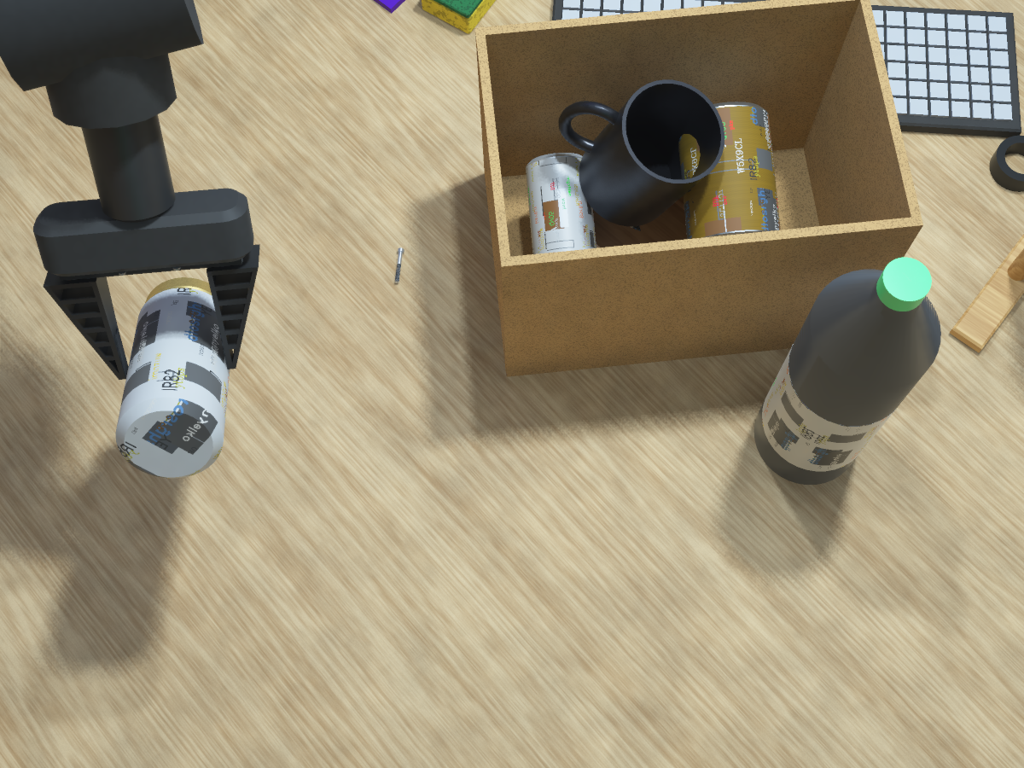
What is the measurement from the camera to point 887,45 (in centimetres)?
120.8

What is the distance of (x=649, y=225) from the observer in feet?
3.632

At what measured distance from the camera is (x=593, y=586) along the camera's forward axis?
1.051 metres

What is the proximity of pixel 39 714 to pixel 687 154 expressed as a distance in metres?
0.678

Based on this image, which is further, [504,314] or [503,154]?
[503,154]

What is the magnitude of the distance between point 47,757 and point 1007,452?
2.675ft

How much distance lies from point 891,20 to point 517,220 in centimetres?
40.5

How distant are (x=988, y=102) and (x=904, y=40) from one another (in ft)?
0.318

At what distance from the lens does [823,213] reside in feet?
3.751

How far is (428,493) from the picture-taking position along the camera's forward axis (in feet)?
3.544

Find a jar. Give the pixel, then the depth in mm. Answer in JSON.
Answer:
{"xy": [175, 383], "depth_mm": 824}

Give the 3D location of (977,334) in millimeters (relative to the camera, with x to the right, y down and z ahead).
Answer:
(399, -43, 1111)

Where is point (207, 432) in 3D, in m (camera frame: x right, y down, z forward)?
(-0.194, 0.031, 0.824)

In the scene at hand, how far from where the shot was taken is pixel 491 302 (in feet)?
3.739

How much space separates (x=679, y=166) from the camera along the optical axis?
3.485 ft

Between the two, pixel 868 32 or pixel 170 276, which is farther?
pixel 170 276

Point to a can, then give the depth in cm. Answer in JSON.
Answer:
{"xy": [734, 177], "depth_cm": 100.9}

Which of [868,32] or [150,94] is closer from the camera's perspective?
[150,94]

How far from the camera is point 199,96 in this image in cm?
121.6
